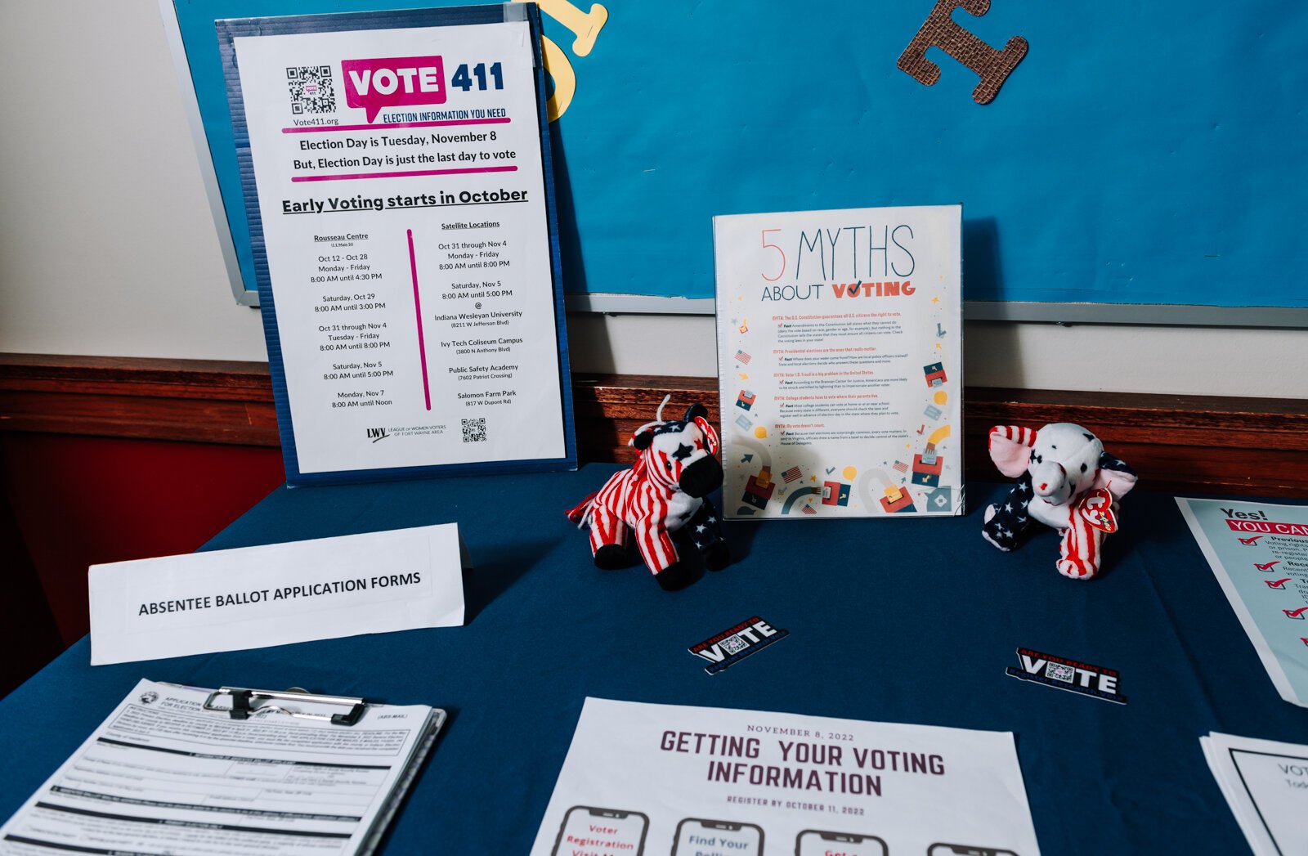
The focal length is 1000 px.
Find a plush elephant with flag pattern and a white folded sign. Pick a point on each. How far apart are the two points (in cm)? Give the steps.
Plush elephant with flag pattern: pixel (1057, 491), depth ≈ 76.1 cm
White folded sign: pixel (275, 594), depth ≈ 76.5 cm
Gap across the image ≈ 60.2 cm
Depth gap = 76.5 − 76.1 = 0.4 cm
Total distance = √(gap across the image² + depth gap²) = √(60.2² + 0.4²) = 60.2 cm
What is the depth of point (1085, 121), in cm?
84.0
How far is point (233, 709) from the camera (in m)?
0.684
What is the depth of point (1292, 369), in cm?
89.4
